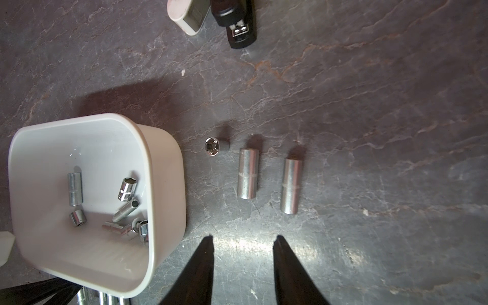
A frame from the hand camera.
The horizontal offset in the image from the tool tip to the short socket near (x=129, y=182) is 15.3 cm to the left.
